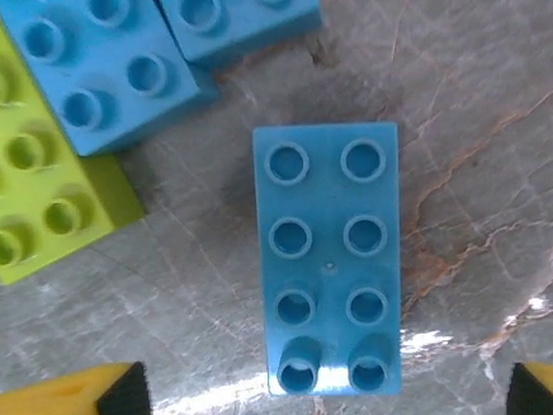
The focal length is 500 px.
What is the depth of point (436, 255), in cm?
13.1
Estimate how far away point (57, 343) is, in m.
0.138
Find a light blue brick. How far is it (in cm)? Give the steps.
Pixel: (327, 183)
Endpoints: (325, 126), (331, 394)
Span in the image = √((331 − 325)² + (394 − 126)²) = 268 px
Real span ≈ 6.2 cm
Depth = focal length × real span / span in the image = 500 × 6.2 / 268 = 11.6 cm
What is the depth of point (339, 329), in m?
0.113
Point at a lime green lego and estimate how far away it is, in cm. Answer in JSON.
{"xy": [34, 202], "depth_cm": 11.2}
